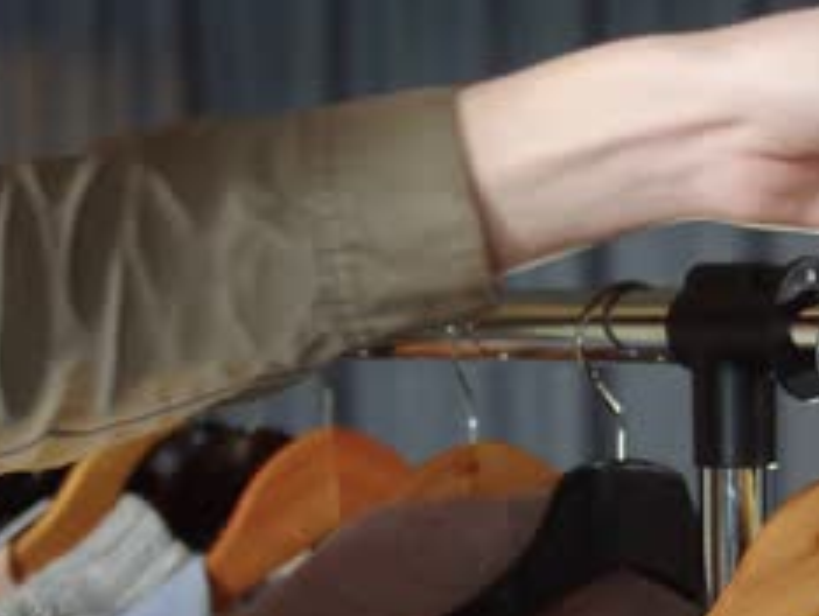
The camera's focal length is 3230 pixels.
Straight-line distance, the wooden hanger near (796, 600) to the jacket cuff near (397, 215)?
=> 0.320 meters
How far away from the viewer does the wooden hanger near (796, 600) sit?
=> 1.219 meters
